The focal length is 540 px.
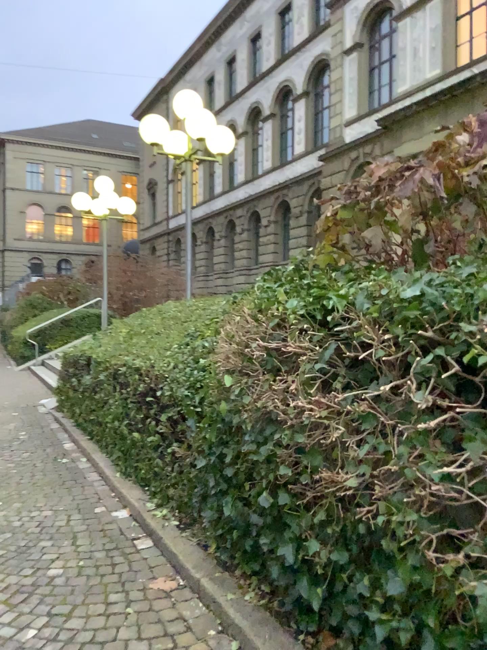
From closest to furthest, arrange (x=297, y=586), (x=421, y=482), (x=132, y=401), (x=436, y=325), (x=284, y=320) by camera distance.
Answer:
1. (x=421, y=482)
2. (x=436, y=325)
3. (x=297, y=586)
4. (x=284, y=320)
5. (x=132, y=401)

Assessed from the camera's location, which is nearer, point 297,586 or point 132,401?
point 297,586

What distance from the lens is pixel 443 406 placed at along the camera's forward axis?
171 cm

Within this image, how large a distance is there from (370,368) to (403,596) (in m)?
0.82

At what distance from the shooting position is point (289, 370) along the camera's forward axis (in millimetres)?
2617

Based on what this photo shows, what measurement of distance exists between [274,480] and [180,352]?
83.9 inches

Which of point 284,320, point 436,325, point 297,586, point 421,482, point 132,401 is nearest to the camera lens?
point 421,482

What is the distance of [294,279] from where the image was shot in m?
2.88

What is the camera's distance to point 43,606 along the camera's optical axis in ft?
8.65

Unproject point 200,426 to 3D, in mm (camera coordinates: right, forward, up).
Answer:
(-237, 3027, -612)

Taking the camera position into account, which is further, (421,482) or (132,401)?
(132,401)

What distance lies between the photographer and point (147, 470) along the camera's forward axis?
4.03 metres

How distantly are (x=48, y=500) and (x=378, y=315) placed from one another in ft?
10.4

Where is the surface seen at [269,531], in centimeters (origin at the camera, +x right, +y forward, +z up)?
(12, 239, -95)

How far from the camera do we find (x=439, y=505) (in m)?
1.65

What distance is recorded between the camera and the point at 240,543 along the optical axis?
267 cm

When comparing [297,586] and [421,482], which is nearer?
[421,482]

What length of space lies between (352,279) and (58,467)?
3569mm

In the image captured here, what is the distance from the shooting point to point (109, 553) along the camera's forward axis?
10.5 feet

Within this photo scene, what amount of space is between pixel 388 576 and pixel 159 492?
7.71ft

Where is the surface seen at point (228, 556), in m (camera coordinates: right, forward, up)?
(-0.07, 2.77, -1.23)

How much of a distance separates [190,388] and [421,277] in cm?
215

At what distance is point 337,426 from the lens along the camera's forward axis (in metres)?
2.10
